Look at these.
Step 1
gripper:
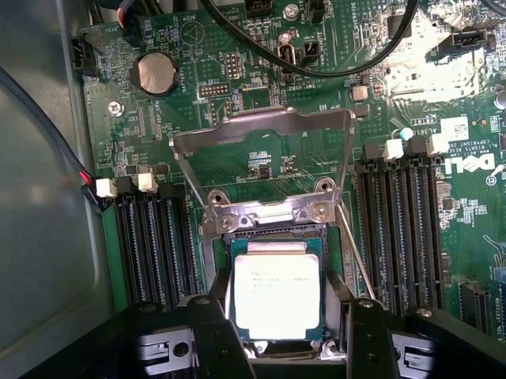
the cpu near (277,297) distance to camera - 129mm
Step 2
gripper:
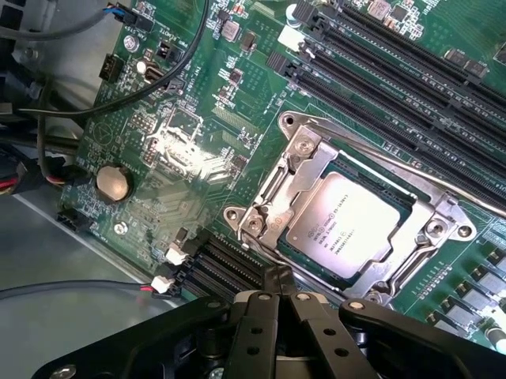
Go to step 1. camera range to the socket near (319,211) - 153mm
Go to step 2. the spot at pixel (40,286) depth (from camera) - 144mm
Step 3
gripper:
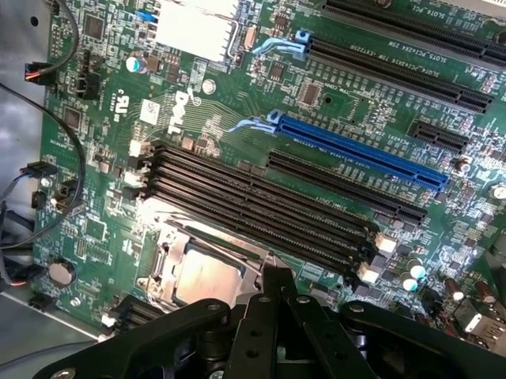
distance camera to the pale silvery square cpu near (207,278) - 207mm
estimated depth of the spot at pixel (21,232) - 265mm
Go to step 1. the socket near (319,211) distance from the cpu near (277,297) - 47mm
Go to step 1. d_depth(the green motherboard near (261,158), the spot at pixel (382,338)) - 76mm
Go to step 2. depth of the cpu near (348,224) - 144mm
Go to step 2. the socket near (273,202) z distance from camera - 152mm
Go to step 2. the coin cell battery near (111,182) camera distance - 171mm
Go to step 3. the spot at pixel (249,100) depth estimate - 174mm
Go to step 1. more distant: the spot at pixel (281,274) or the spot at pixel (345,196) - the spot at pixel (345,196)
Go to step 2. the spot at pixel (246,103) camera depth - 149mm
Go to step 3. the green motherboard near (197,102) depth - 181mm
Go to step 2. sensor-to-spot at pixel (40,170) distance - 153mm
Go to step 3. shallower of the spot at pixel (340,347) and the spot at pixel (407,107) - the spot at pixel (340,347)
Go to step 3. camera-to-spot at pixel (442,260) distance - 176mm
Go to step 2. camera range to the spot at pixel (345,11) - 126mm
